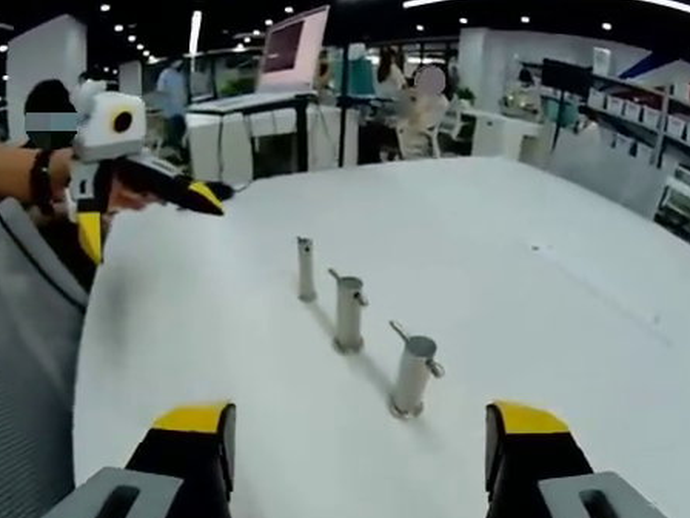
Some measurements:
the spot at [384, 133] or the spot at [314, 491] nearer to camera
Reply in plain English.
The spot at [314, 491] is the nearer one.

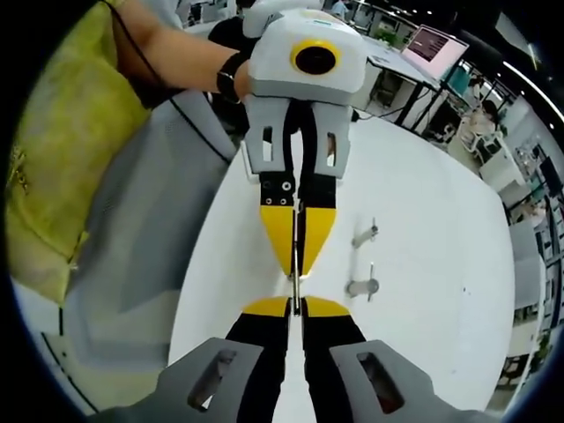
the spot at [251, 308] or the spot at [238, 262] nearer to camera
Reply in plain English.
The spot at [251, 308] is the nearer one.

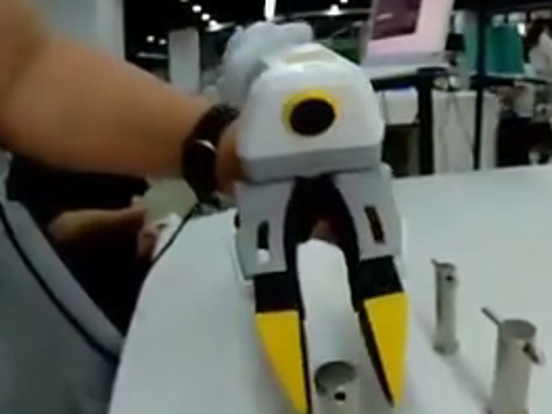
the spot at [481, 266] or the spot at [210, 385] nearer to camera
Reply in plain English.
The spot at [210, 385] is the nearer one.

